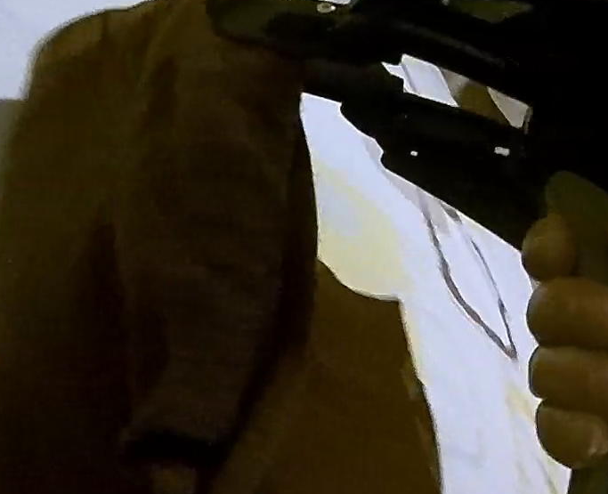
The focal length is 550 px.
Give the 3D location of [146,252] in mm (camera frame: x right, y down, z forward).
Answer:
(-36, 1, 122)

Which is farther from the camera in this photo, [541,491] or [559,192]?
[541,491]

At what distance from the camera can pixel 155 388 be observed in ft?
0.358

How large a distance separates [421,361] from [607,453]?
0.375 metres

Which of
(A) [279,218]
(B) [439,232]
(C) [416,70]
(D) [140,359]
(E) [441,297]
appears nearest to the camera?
(D) [140,359]

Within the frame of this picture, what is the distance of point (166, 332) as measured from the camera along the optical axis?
4.52 inches

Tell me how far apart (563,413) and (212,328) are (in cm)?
8.6

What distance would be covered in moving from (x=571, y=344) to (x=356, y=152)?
0.506 metres

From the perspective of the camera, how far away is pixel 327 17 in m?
0.153

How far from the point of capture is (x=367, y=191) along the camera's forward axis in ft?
1.876

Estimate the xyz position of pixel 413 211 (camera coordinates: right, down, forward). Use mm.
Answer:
(135, -46, 666)

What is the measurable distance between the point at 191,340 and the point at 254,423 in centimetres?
2.2

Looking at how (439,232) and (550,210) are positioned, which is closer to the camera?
(550,210)

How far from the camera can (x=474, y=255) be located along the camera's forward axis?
824 millimetres

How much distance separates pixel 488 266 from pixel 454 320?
1.008 feet

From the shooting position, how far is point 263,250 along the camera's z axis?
5.14 inches

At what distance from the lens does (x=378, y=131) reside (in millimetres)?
195

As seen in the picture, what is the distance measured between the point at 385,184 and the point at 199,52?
0.493m

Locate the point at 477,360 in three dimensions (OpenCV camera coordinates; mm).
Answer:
(207, 123, 611)

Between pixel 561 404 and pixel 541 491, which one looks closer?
pixel 561 404

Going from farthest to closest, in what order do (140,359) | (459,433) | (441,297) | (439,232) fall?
(439,232) → (441,297) → (459,433) → (140,359)

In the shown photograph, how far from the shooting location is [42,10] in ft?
1.033

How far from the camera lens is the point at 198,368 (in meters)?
0.113
